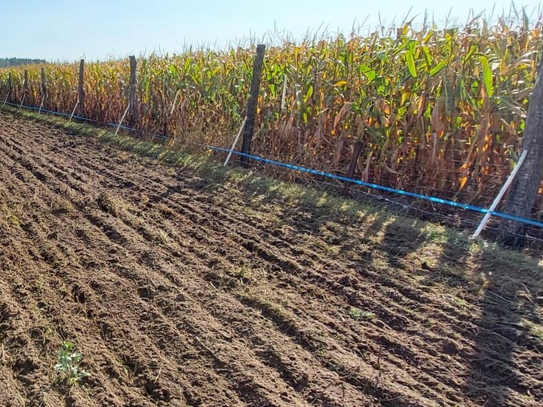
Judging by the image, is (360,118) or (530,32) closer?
(530,32)

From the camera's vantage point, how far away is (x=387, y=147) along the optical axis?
524 cm

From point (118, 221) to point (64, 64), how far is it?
15594 mm

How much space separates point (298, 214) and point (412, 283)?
1707 millimetres

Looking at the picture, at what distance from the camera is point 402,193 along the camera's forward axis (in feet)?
14.6

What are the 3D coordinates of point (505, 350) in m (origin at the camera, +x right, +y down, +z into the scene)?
(1.40, 0.89, 2.61)

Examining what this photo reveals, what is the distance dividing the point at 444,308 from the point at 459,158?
225cm

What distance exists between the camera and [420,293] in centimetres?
318

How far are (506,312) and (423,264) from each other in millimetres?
763

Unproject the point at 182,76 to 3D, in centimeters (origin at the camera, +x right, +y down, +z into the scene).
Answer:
(-195, -278, 901)

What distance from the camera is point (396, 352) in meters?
2.62

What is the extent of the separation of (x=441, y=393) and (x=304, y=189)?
3479 mm

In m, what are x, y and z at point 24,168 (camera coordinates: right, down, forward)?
(-4.22, -0.60, 6.90)

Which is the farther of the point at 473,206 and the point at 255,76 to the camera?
the point at 255,76

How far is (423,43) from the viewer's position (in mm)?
5074

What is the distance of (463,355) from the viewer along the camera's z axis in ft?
8.48

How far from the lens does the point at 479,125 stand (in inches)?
174

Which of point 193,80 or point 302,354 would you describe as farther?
point 193,80

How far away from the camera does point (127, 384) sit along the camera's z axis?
7.93 ft

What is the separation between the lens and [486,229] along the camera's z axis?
13.6 feet

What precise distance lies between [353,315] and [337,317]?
12cm

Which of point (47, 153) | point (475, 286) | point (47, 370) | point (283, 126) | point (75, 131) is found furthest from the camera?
point (75, 131)

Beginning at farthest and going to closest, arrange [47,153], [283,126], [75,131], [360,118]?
[75,131] > [47,153] > [283,126] > [360,118]
